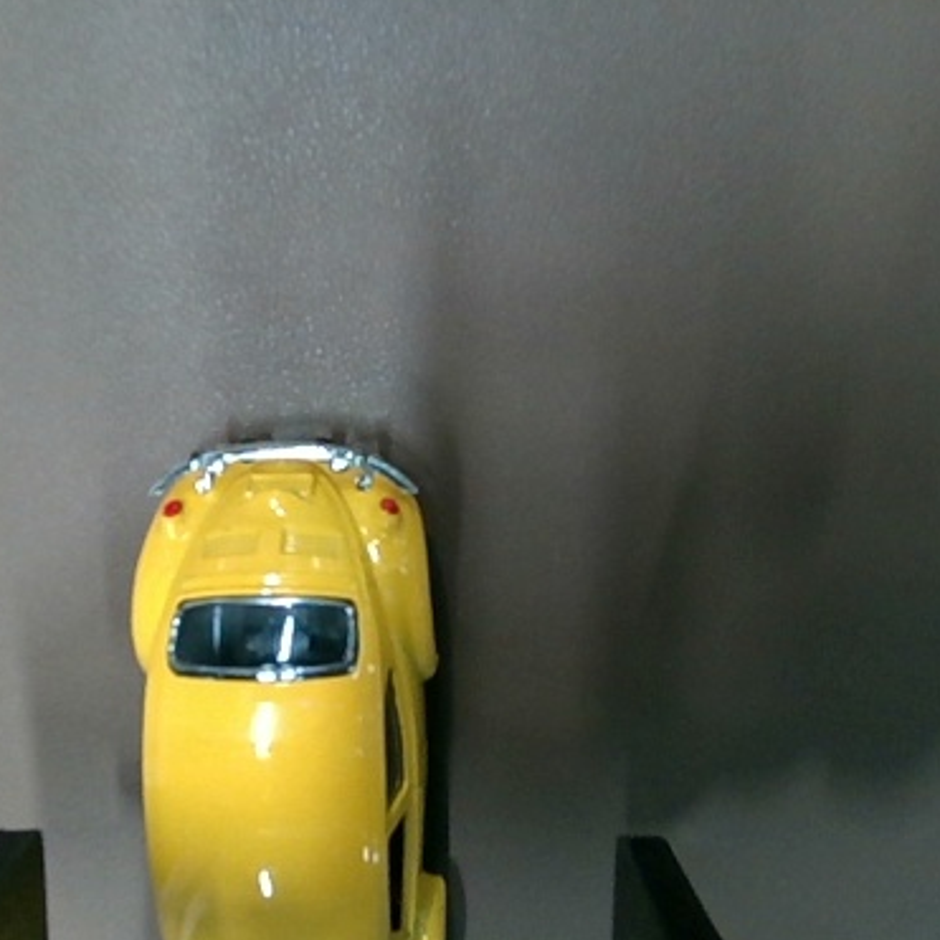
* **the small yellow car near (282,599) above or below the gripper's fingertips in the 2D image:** above
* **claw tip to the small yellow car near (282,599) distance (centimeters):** 6
